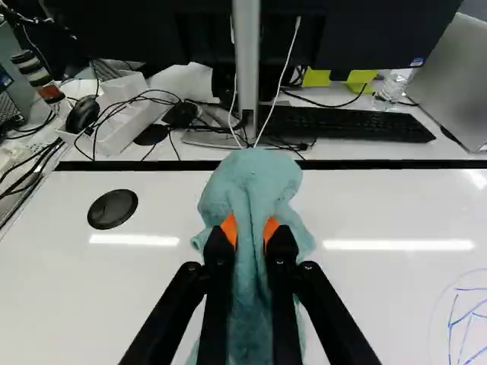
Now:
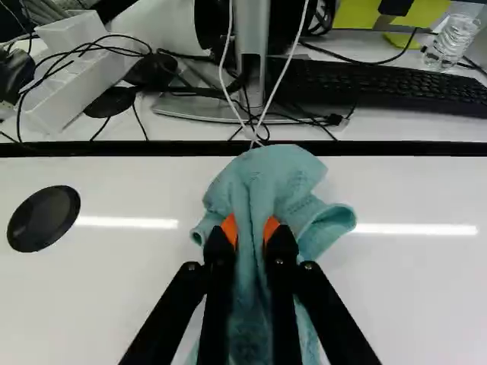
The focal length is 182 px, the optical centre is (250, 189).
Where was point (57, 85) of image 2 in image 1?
[117, 123]
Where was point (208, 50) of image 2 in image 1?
[217, 98]
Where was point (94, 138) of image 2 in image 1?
[144, 159]
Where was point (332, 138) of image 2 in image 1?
[302, 158]
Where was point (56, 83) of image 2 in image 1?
[117, 122]
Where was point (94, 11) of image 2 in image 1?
[140, 72]
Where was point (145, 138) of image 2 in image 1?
[178, 159]
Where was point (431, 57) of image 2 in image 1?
[380, 99]
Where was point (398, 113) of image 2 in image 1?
[349, 141]
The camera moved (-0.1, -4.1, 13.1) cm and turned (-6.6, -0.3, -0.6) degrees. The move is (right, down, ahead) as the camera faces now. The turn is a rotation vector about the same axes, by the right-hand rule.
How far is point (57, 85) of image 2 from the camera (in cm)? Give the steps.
Match in image 1: (117, 123)
Lens distortion: too large to triangulate
Depth: about 28.5 cm
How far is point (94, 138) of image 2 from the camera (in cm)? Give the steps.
Match in image 1: (144, 159)
Lens distortion: small
With the camera's turn undone = (144, 159) rotated by (6.6, 0.3, 0.6) degrees = (143, 136)
Shift in x = 143 - 94 = 49 px
Pixels from centre = 143 - 250 = -107 px
Depth = (focal length * move right - pixels from centre * move ahead) / shift = (182 * (-0.1) - (-107) * 13.1) / 49 = (-18.2 - (-1401.7)) / 49 = 1383.5 / 49 = 28.2 cm
